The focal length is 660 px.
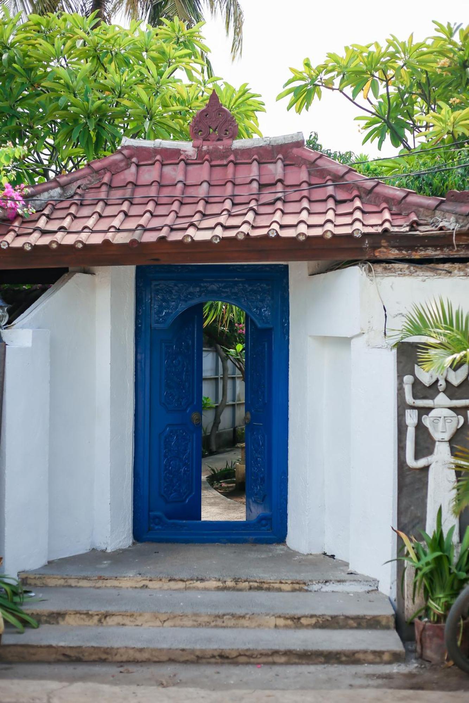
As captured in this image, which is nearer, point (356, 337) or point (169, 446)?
point (356, 337)

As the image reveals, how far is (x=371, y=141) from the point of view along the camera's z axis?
28.9 ft

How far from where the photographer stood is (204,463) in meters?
13.2

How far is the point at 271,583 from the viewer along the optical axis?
5191 mm

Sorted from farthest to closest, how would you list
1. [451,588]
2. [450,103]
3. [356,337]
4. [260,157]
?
[450,103]
[260,157]
[356,337]
[451,588]

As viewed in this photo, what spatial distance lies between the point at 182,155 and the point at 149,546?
3.74 m

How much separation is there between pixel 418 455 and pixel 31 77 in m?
6.72

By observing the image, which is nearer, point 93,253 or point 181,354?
point 93,253

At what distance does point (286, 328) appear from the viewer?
625 cm

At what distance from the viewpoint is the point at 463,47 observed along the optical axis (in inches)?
307

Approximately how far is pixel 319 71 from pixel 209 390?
25.7 feet

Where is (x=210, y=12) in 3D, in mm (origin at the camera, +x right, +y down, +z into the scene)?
(-516, -7422, 14539)

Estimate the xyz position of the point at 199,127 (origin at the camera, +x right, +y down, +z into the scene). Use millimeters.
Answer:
(-340, -2188, 6484)

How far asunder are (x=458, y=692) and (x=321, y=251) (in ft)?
10.5

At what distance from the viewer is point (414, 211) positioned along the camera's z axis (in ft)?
17.9

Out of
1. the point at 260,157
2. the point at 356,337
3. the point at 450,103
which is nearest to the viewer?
the point at 356,337

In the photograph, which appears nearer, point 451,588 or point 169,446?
point 451,588

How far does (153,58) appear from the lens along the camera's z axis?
344 inches

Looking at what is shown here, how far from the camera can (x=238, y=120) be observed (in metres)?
9.20

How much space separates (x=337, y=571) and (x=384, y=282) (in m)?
2.37

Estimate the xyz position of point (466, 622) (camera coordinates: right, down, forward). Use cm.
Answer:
(151, 177, 433)

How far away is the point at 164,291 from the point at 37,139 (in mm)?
3768

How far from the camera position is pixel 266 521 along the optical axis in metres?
6.28
